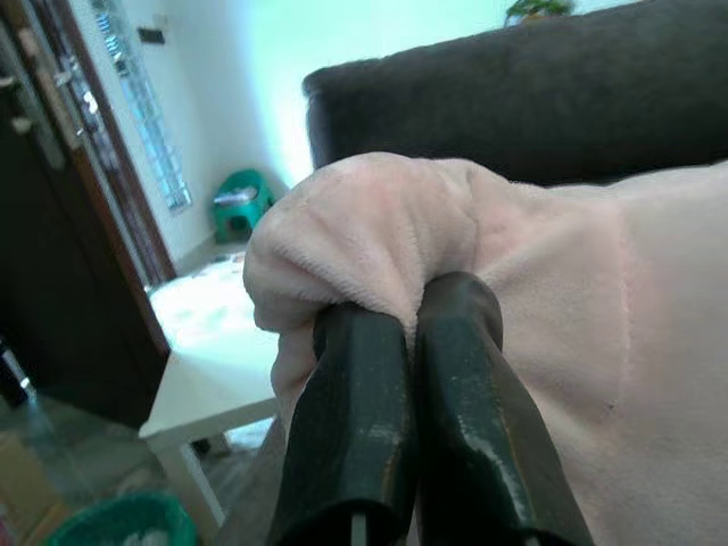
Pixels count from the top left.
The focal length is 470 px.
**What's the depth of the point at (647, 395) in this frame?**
It's about 10.0 centimeters away.

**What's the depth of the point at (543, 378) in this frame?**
It's about 10.3 centimeters away.

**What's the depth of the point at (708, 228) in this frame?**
It's about 11.2 centimeters away.

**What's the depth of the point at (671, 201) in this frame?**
It's about 12.0 centimeters away.

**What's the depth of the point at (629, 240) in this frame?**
It's about 11.7 centimeters away.

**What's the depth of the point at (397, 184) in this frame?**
It's about 9.3 centimeters away.

